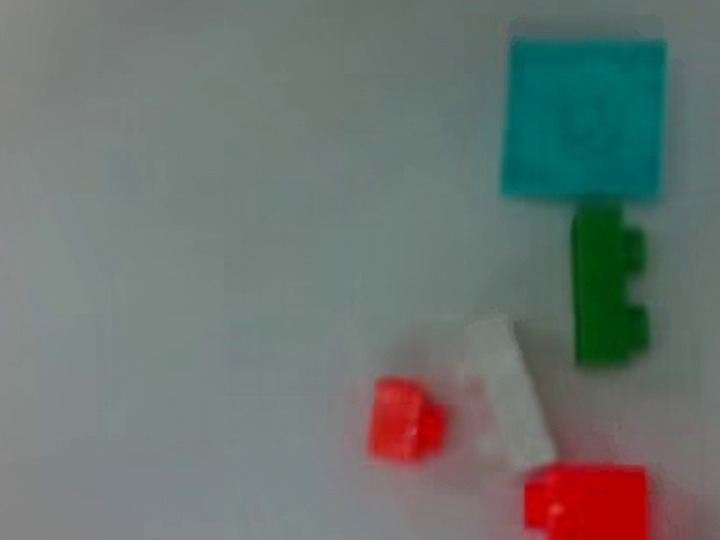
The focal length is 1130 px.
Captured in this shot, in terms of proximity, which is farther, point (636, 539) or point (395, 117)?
point (395, 117)

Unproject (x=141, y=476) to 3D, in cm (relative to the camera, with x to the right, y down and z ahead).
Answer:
(-4.6, 4.4, 24.2)

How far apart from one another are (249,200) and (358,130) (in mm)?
28

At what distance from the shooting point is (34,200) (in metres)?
0.256

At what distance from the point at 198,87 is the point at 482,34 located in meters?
0.064

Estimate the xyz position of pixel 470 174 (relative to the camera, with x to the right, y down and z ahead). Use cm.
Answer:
(2.4, -2.0, 24.4)

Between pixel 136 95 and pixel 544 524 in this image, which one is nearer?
pixel 544 524

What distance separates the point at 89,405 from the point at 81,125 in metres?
0.063

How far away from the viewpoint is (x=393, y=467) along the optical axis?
23.5 centimetres

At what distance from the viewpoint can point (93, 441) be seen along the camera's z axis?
0.245 m

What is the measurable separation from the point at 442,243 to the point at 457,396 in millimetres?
33

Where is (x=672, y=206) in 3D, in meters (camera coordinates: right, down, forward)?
(0.065, -0.013, 0.237)

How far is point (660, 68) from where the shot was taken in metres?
0.233

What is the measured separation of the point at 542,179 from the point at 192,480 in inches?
3.79

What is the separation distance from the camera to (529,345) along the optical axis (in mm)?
236

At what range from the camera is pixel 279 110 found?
0.825 feet

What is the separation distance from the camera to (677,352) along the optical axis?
0.232 metres

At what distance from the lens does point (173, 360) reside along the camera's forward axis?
245 mm

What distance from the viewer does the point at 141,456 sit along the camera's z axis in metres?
0.243

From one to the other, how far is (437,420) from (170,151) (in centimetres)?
8.4
